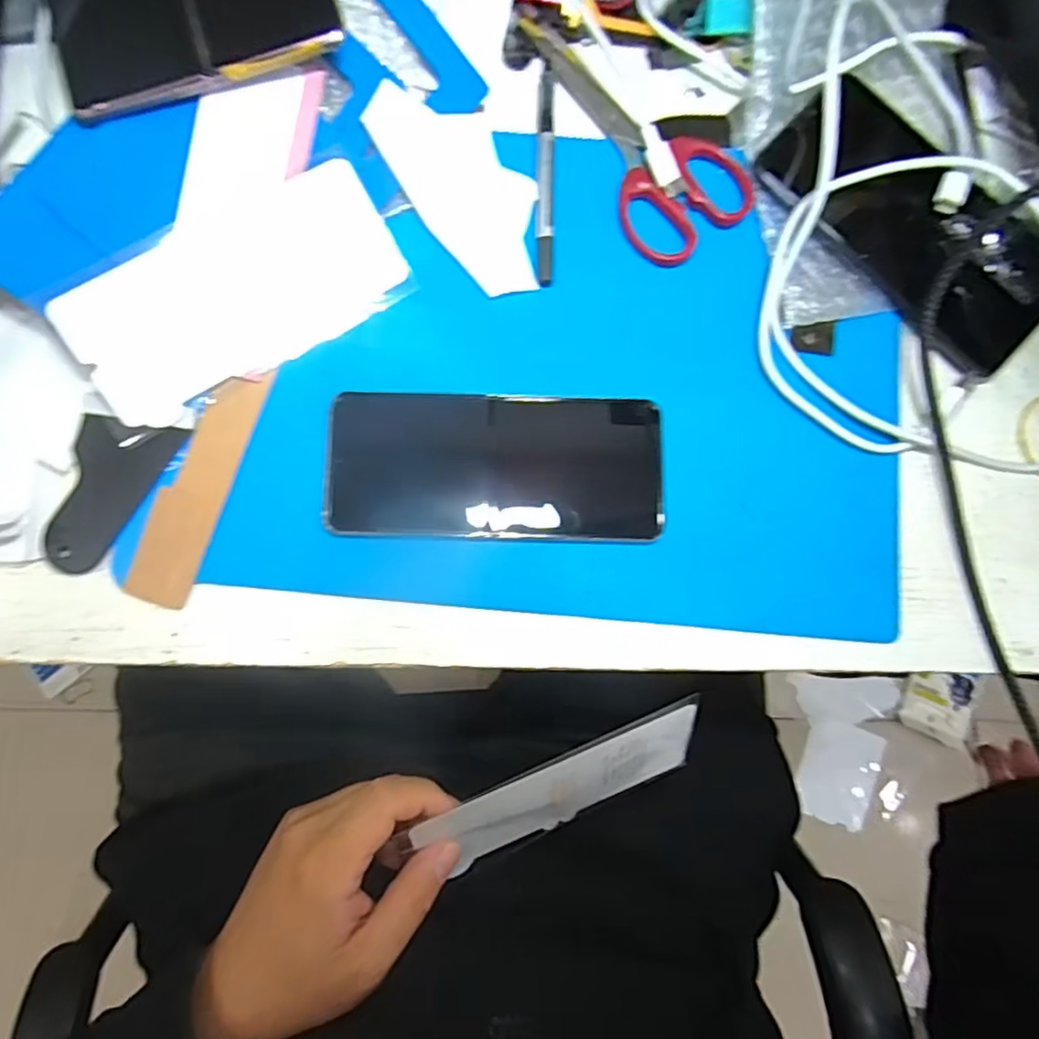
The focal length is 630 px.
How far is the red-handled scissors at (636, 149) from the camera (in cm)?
33.0
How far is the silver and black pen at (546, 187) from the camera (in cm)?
32.7
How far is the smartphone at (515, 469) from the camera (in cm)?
31.0
